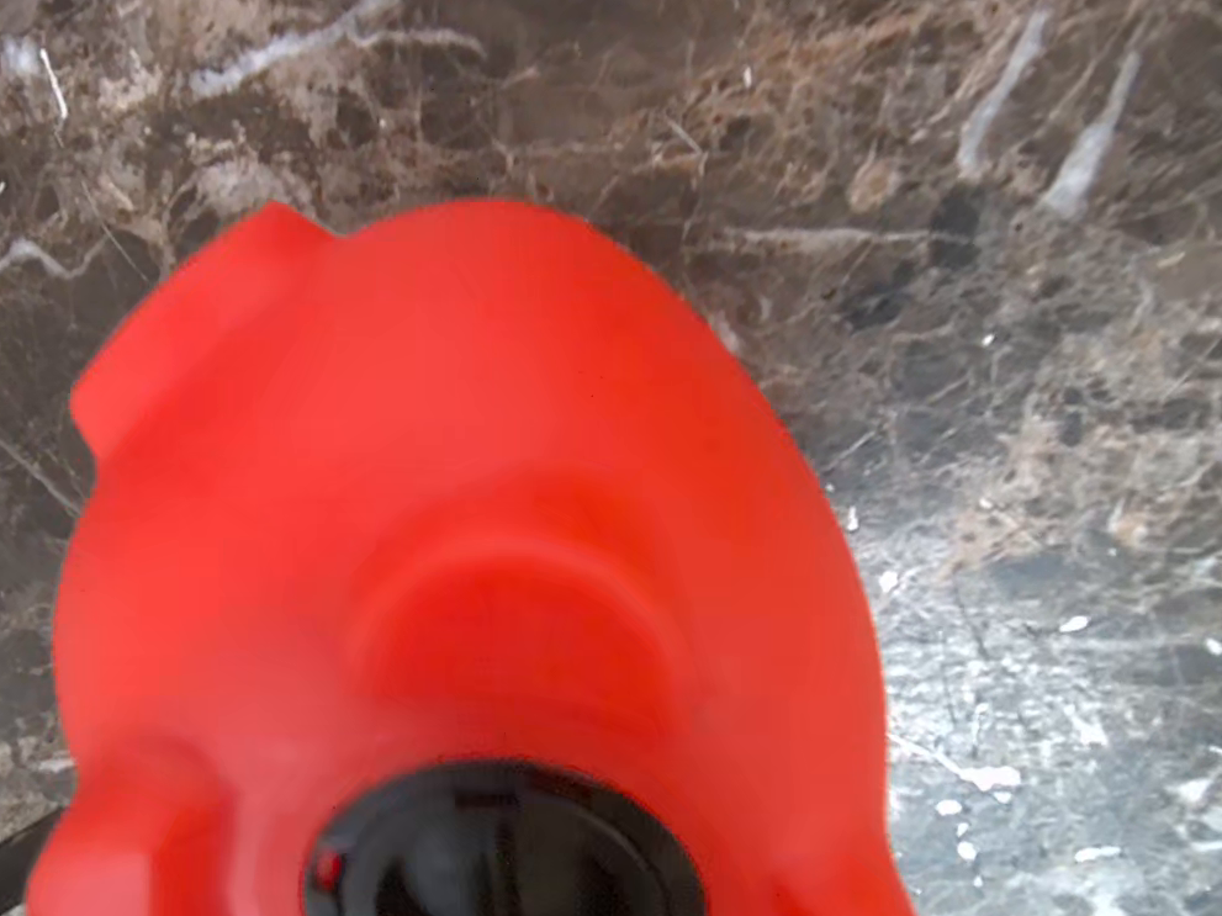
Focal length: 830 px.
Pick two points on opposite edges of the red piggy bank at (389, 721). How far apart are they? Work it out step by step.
Actual size ≈ 9.1 cm
Edges: (78, 781), (872, 630)
Size in pixels = √((872 - 78)² + (781 - 630)²) = 808 px
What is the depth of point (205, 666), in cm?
8.5
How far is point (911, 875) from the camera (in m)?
0.181
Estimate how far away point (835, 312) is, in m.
0.152
